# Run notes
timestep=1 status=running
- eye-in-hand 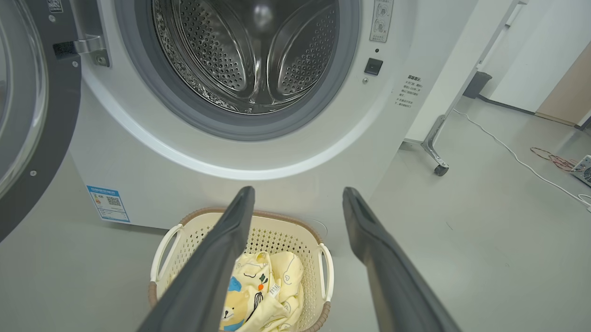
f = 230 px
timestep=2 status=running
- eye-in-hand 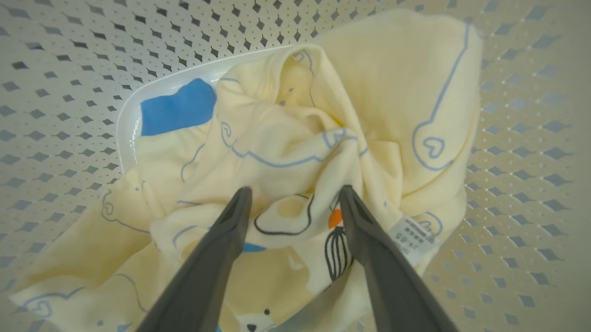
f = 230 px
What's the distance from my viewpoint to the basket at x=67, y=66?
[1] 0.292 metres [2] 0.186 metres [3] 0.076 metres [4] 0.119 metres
[4]
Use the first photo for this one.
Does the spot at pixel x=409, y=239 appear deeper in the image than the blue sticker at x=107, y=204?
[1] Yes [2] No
[1]
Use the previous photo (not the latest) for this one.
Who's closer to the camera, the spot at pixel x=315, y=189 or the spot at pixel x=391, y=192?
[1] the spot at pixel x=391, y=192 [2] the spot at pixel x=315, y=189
[2]
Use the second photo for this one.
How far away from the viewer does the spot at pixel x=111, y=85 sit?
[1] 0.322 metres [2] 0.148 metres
[2]
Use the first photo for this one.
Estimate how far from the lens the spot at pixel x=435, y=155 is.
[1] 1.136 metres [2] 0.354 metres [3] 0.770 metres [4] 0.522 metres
[1]
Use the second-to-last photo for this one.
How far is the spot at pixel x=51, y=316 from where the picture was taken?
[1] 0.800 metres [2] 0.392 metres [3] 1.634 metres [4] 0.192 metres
[2]
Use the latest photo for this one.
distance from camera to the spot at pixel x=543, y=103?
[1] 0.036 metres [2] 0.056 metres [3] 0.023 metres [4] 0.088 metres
[4]
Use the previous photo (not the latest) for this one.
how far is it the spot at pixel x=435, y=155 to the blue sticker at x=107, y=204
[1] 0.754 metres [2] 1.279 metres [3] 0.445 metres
[2]
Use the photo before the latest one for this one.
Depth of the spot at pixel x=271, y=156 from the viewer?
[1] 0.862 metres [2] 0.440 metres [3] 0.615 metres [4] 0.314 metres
[2]
